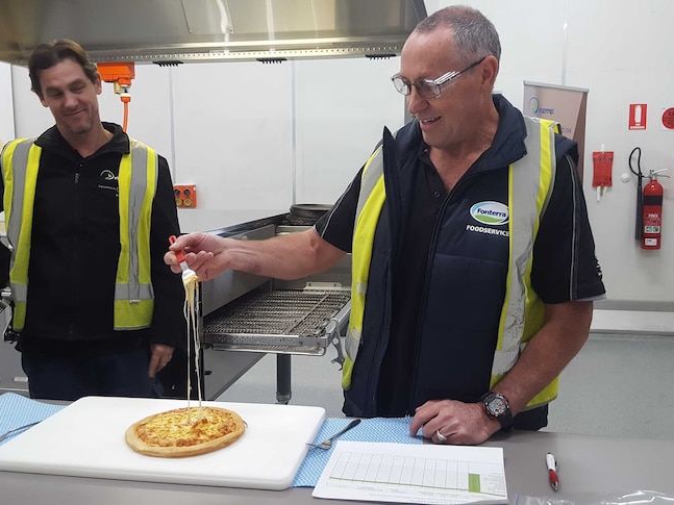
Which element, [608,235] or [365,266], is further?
[608,235]

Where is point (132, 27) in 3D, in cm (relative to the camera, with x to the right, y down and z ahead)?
(-64, -70, 201)

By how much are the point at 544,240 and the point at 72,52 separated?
1.50 metres

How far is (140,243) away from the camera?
2.04 meters

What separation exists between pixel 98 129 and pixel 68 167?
158 millimetres

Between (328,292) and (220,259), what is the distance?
140cm

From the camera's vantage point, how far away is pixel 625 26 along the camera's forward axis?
16.1ft

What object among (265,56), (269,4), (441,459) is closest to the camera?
(441,459)

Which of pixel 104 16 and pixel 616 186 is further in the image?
pixel 616 186

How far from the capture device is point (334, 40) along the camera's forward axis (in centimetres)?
201

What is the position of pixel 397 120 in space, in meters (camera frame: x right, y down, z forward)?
(0.45, -0.98, 4.71)

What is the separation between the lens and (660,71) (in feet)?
16.0

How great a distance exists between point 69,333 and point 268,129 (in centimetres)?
311

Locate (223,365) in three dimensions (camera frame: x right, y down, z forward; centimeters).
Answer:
(-44, 44, 251)

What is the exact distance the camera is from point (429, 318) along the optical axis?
1.38m

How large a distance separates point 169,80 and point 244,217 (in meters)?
1.19

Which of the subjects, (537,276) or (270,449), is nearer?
(270,449)

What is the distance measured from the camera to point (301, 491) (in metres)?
1.01

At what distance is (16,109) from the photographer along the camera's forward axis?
5.03 metres

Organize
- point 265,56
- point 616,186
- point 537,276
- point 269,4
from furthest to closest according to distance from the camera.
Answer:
point 616,186 > point 265,56 > point 269,4 > point 537,276

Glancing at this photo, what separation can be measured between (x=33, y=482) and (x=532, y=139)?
3.81 ft

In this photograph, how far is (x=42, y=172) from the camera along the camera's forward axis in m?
2.03

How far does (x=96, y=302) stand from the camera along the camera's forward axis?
6.55 feet
